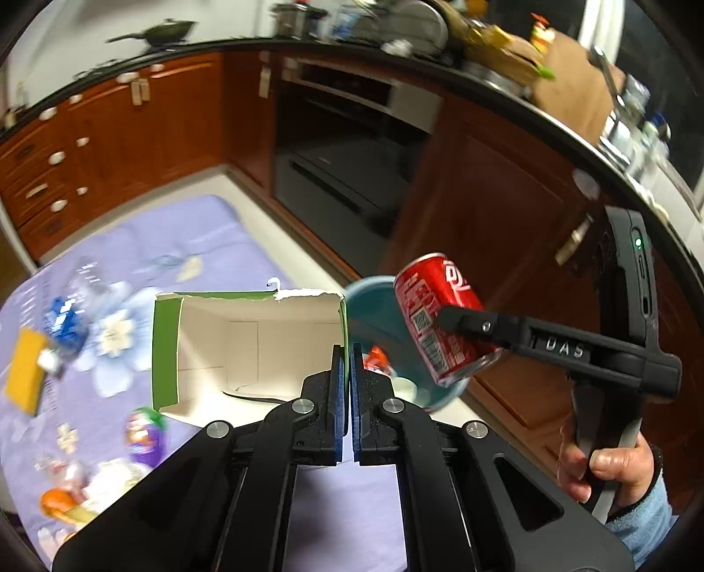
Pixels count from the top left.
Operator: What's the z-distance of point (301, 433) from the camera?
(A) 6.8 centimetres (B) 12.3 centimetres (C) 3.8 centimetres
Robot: A
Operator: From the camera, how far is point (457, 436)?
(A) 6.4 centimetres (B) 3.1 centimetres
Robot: A
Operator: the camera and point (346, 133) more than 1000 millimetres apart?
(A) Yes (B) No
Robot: B
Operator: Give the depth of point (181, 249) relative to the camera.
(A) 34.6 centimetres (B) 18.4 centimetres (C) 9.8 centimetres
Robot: A
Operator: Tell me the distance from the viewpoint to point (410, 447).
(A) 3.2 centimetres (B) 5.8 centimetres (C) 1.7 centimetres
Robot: B
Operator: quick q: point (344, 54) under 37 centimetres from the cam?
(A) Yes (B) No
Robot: B
